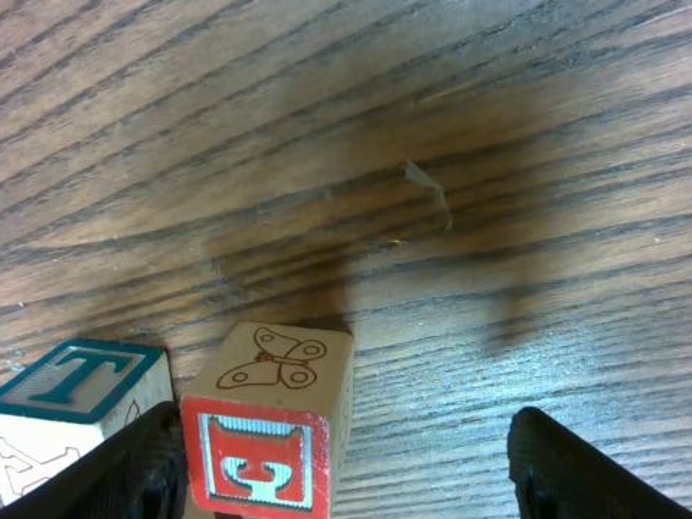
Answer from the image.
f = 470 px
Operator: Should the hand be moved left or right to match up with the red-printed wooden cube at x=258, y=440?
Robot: left
